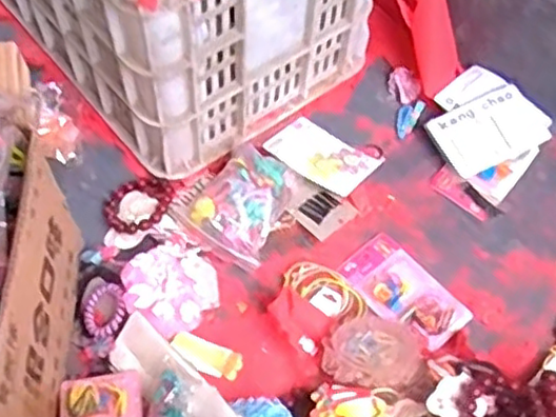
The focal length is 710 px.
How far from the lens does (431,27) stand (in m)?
0.907

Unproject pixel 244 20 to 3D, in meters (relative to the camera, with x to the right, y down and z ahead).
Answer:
(-0.034, -0.193, 0.726)

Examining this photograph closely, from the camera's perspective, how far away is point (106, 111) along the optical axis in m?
0.904

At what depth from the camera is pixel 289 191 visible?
0.827m

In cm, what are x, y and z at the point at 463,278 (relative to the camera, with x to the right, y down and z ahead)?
(20.9, 7.9, 80.7)

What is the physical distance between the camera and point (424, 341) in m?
0.730

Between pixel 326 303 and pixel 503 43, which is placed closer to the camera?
pixel 326 303

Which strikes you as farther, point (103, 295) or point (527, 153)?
point (527, 153)

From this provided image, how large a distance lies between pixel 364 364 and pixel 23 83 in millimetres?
430

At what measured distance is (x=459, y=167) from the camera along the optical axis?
87.3 centimetres

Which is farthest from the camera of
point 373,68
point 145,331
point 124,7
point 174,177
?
point 373,68

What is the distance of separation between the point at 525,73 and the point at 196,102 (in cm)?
41.4

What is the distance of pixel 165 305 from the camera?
72.2 centimetres

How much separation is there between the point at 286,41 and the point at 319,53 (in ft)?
0.267

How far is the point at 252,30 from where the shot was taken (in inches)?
29.46

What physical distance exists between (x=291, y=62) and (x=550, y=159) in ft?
1.167

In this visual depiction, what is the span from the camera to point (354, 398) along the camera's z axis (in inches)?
26.72

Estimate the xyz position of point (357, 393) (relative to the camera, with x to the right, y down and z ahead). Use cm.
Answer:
(7.6, 17.8, 68.4)

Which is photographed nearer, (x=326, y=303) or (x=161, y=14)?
(x=161, y=14)

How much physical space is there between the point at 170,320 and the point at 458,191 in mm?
384

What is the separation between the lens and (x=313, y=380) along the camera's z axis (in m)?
0.733

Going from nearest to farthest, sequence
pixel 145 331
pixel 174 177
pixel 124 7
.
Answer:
pixel 124 7
pixel 145 331
pixel 174 177

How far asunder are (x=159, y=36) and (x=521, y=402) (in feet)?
1.604
